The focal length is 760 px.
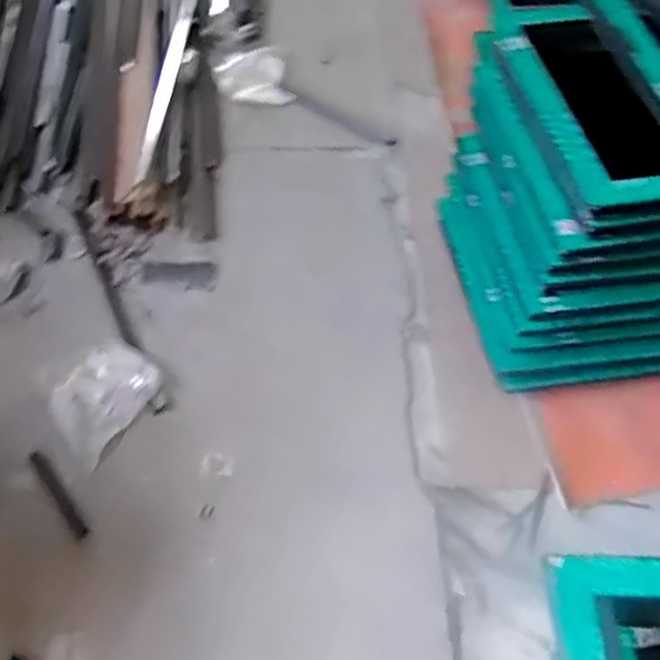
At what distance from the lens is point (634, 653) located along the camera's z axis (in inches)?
40.57

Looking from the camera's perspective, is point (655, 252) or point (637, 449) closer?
point (655, 252)

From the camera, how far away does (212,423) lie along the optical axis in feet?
5.264

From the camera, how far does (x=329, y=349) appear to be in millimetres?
1653

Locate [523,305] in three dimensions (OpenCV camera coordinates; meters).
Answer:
(0.359, -0.048, 1.458)

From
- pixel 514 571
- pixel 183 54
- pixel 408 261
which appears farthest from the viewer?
pixel 183 54

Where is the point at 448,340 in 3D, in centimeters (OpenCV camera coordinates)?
(27.2, 2.3, 179.6)

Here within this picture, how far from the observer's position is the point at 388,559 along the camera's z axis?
1.502m

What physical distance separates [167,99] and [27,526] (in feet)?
4.033

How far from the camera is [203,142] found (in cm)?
208.3

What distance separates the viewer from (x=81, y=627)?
136.8 cm

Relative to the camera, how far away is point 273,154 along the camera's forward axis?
6.365 ft

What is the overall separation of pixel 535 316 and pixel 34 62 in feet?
5.415

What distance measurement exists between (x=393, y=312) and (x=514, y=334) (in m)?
0.311

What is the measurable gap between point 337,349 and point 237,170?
61.7cm

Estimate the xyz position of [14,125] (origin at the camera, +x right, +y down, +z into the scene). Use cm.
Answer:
(-87.5, -56.6, 203.5)

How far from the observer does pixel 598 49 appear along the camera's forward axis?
4.417 ft

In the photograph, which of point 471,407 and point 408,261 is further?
point 408,261

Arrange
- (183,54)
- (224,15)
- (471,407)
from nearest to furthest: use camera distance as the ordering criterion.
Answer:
(471,407)
(183,54)
(224,15)

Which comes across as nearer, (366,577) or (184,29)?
(366,577)

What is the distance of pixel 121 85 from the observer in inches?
83.14

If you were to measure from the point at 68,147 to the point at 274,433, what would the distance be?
1.007 m

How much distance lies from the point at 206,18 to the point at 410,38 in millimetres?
656
